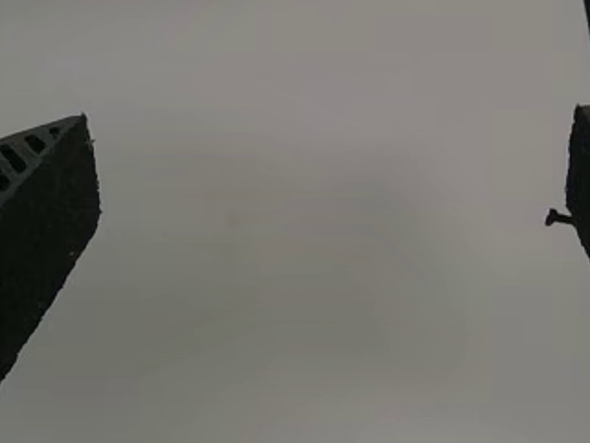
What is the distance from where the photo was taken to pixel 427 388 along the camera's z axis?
0.907ft

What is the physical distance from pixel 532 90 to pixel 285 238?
0.467ft

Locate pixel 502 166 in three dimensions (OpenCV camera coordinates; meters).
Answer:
(0.095, -0.025, 0.322)

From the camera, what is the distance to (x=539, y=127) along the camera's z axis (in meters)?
0.33

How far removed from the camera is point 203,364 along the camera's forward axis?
0.29 meters

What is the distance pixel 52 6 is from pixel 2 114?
7.5 cm

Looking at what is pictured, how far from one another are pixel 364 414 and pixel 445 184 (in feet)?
0.35

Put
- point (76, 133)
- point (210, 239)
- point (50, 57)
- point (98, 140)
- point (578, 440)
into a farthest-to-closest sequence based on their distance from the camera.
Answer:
point (50, 57) > point (98, 140) > point (210, 239) > point (578, 440) > point (76, 133)

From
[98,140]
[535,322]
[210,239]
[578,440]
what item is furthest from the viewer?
[98,140]

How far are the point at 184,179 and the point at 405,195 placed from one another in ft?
0.33

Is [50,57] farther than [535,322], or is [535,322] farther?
[50,57]

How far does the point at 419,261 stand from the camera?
0.30 m

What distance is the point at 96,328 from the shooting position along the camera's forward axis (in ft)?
0.99

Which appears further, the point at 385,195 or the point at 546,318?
the point at 385,195

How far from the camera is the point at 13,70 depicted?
37.6 cm

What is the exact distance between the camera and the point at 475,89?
1.135 feet

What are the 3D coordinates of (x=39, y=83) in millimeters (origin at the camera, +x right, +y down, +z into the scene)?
(-127, -70, 370)

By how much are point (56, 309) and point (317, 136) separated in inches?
5.24

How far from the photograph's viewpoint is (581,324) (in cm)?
28.2

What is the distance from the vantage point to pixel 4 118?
36.0cm

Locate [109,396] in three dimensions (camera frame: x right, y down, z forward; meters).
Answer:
(-0.068, 0.064, 0.288)

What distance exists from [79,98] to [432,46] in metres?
0.18
